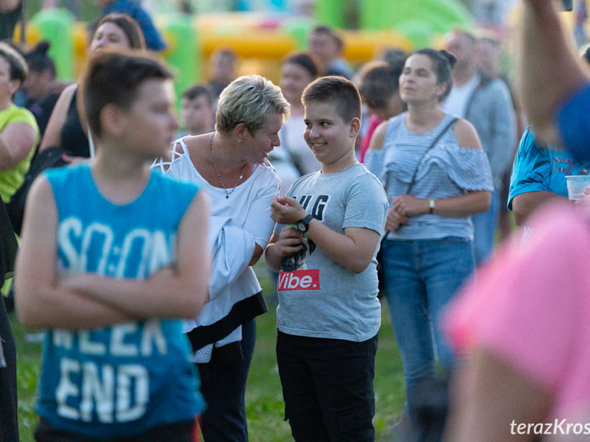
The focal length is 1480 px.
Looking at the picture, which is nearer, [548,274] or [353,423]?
[548,274]

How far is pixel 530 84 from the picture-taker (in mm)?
3282

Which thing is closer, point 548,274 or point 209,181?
point 548,274

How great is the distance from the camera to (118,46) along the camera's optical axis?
927cm

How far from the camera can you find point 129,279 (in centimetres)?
419

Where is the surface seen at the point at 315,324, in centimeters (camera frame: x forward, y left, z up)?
(636, -9, -44)

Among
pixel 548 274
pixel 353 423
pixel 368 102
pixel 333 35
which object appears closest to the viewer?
pixel 548 274

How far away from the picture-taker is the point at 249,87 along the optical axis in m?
6.49

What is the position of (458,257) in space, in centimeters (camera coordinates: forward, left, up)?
(855, -94, -21)

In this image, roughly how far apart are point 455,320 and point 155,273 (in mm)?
2127

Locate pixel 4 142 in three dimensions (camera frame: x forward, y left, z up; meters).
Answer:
(9.32, 1.83, 0.49)

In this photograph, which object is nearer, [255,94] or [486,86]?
[255,94]

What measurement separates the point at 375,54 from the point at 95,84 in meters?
26.8

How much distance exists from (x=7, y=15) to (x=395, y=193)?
13.2 ft

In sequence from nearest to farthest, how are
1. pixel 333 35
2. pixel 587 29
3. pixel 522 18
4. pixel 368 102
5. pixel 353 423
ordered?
1. pixel 522 18
2. pixel 353 423
3. pixel 368 102
4. pixel 333 35
5. pixel 587 29

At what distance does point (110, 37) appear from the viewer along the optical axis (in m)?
9.35

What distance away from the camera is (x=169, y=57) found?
2821cm

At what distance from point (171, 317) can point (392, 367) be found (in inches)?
294

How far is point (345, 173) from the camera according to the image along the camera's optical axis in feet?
21.7

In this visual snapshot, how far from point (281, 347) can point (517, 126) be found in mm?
8523

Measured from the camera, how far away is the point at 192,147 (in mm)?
6567

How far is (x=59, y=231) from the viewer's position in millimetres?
4222

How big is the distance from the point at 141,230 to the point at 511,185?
2846 mm
